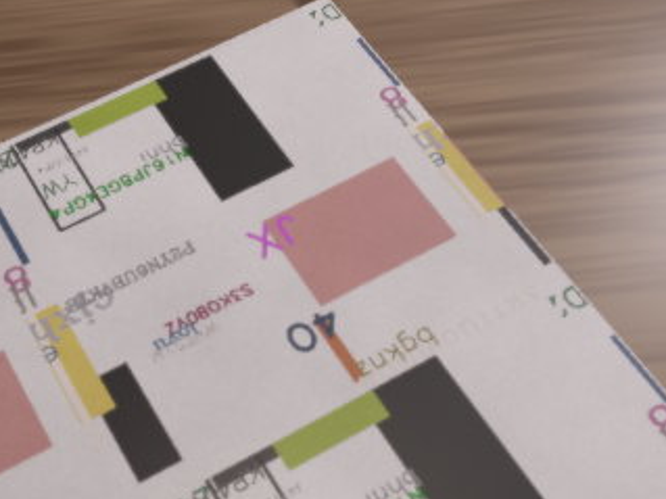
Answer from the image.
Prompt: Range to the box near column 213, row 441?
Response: I'd say 18.0 centimeters.

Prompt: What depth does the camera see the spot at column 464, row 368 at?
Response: About 18.8 centimeters from the camera.

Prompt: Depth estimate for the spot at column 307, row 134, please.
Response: It's about 21.5 centimeters away.

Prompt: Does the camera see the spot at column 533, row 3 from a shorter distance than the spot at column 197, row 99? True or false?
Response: False.

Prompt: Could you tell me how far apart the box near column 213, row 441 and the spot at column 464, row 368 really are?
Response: It comes to 4.4 centimeters.

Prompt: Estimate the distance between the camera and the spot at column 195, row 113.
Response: 21.8 centimeters.

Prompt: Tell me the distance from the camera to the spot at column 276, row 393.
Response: About 18.5 centimeters.

